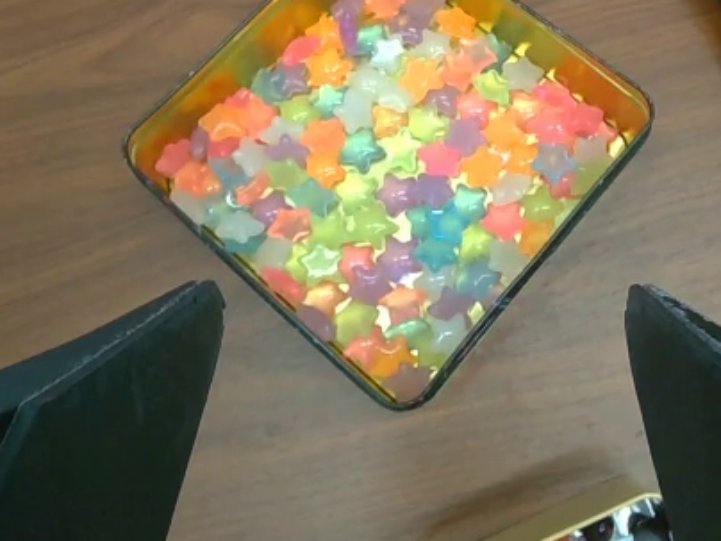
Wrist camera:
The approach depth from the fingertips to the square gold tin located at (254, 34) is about 0.188 m.
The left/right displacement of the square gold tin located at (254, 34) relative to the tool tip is 0.087 m left.
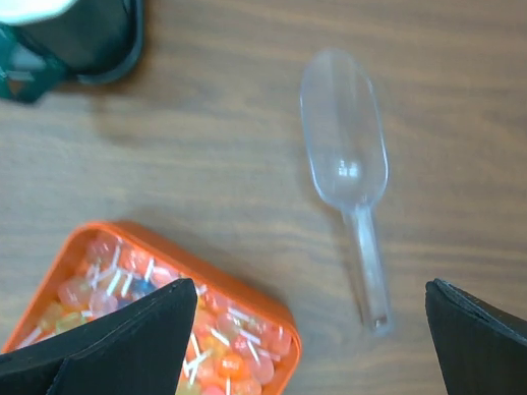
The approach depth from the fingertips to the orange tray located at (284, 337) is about 0.070 m.
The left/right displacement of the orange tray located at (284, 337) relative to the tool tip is 0.022 m left.
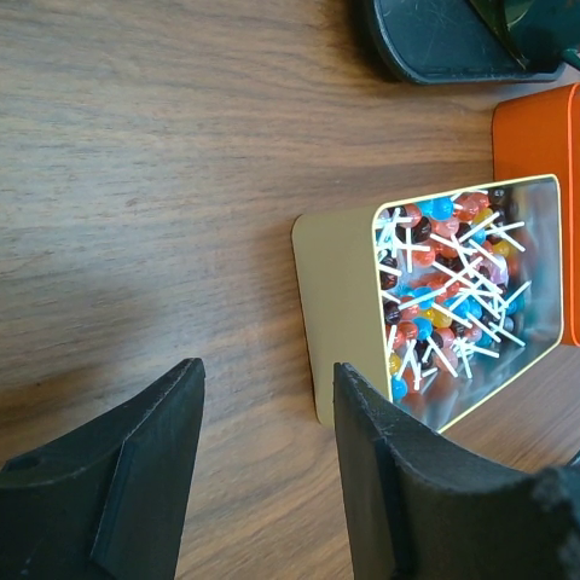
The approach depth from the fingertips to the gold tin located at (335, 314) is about 0.056 m.
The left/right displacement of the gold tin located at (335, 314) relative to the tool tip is 0.027 m right.
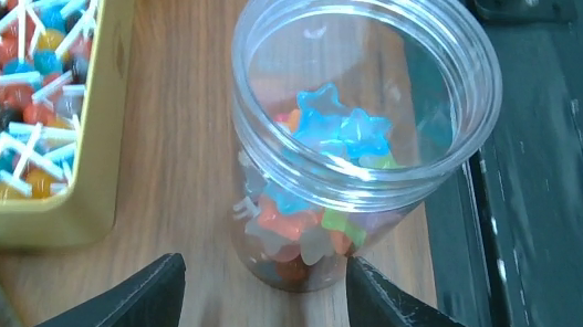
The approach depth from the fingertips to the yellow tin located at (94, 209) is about 0.033 m.
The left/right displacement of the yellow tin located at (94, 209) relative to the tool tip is 0.072 m left.
